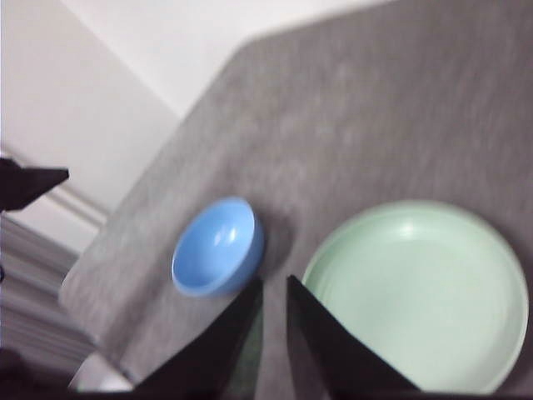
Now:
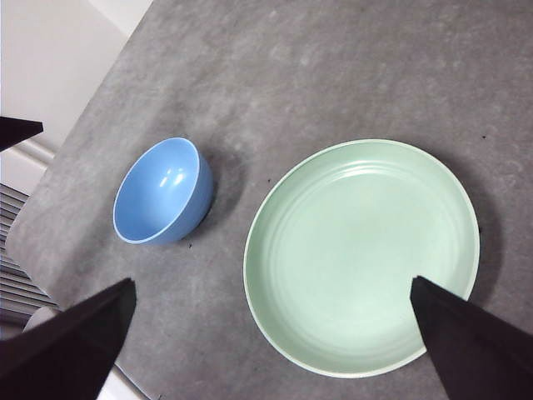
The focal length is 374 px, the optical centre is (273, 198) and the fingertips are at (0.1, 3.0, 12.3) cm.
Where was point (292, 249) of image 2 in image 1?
[341, 305]
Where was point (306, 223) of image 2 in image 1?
[354, 282]
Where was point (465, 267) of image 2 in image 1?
[511, 334]
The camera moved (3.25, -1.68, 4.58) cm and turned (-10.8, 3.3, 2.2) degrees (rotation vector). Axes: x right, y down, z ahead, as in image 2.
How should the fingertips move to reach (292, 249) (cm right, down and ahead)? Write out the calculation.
In image 1: (341, 305)
Lens distortion: small
Without the rotation = (341, 305) rotated by (10.8, -3.3, -2.2) degrees = (320, 229)
Disparity in x = 320 - 292 = 28 px
Pixels from centre = 320 - 273 = 47 px
Depth = (focal length * move right - pixels from centre * move ahead) / disparity = (374 * 3.25 - 47 * 4.58) / 28 = (1215.5 - 215.26) / 28 = 1000.24 / 28 = 35.7 cm
Right of the camera = (x - centre x) * depth / focal length = (292 - 273) * 35.7 / 374 = 1.8 cm
Down from the camera = (y - centre y) * depth / focal length = (249 - 198) * 35.7 / 374 = 4.9 cm
From the fingertips = (right, down, depth) - fingertips = (1.8, 4.9, 35.7) - (0.1, 3.0, 12.3) = (1.7, 1.9, 23.4) cm
If I closed now, would that point be between the fingertips? no
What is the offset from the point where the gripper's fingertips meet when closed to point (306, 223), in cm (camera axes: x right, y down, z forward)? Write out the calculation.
In image 1: (354, 282)
Lens distortion: small
Without the rotation = (354, 282) rotated by (10.8, -3.3, -2.2) degrees = (332, 207)
Disparity in x = 332 - 306 = 26 px
Pixels from centre = 332 - 273 = 59 px
Depth = (focal length * move right - pixels from centre * move ahead) / disparity = (374 * 3.25 - 59 * 4.58) / 26 = (1215.5 - 270.22) / 26 = 945.28 / 26 = 36.4 cm
Right of the camera = (x - centre x) * depth / focal length = (306 - 273) * 36.4 / 374 = 3.2 cm
Down from the camera = (y - centre y) * depth / focal length = (223 - 198) * 36.4 / 374 = 2.4 cm
From the fingertips = (right, down, depth) - fingertips = (3.2, 2.4, 36.4) - (0.1, 3.0, 12.3) = (3.1, -0.6, 24.1) cm
If I closed now, would that point be between the fingertips? no
